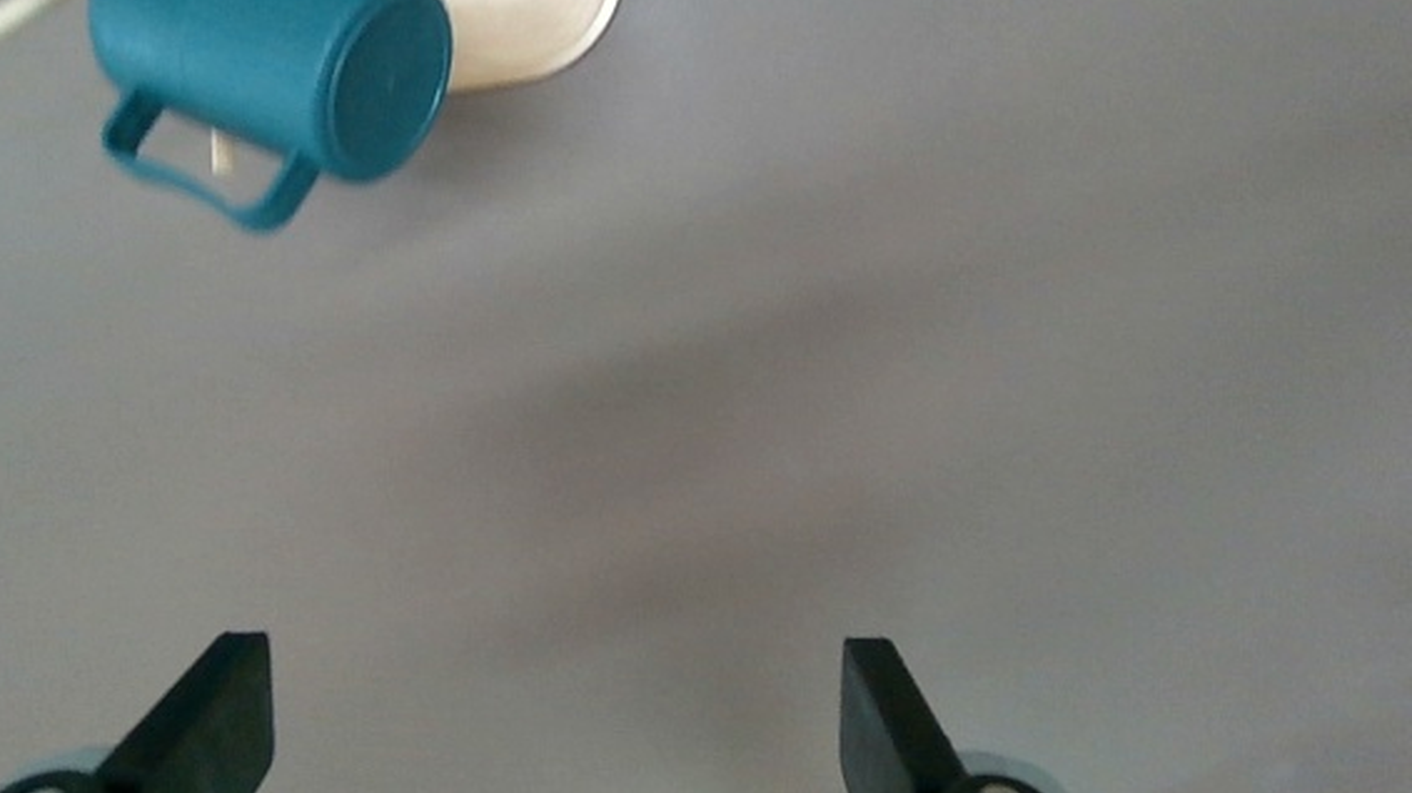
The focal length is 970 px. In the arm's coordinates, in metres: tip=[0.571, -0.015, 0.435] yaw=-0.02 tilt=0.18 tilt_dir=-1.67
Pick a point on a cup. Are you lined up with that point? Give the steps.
Cup: at (305, 48)
Going straight down, the gripper lands at: (614, 203)
Gap right in the picture ≈ -0.094 m
Gap up in the picture ≈ 0.098 m
Picture right, in the arm's axes = (cos(yaw), sin(yaw)) = (cos(-0.02), sin(-0.02)) = (1.000, -0.020)
Picture up, in the arm's axes = (-sin(yaw), cos(yaw)) = (0.020, 1.000)
Move = gap right × picture right + gap up × picture up = -0.094 × (1.000, -0.020) + 0.098 × (0.020, 1.000) = (-0.092, 0.100) m
New position = tip + move = (0.571, -0.015) + (-0.092, 0.100) = (0.479, 0.085) m
Length of the move = √((-0.092)² + 0.100²) = 0.136 m
Lined up (within 0.02 m)? 0.136 ≥ 0.02, so no
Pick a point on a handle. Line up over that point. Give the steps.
Handle: at (140, 110)
Going straight down, the gripper lands at: (614, 203)
Gap right in the picture ≈ -0.168 m
Gap up in the picture ≈ 0.077 m
Picture right, in the arm's axes = (cos(yaw), sin(yaw)) = (cos(-0.02), sin(-0.02)) = (1.000, -0.020)
Picture up, in the arm's axes = (-sin(yaw), cos(yaw)) = (0.020, 1.000)
Move = gap right × picture right + gap up × picture up = -0.168 × (1.000, -0.020) + 0.077 × (0.020, 1.000) = (-0.166, 0.080) m
New position = tip + move = (0.571, -0.015) + (-0.166, 0.080) = (0.405, 0.065) m
Length of the move = √((-0.166)² + 0.080²) = 0.184 m
Already lined up (within 0.02 m)? 0.184 ≥ 0.02, so no
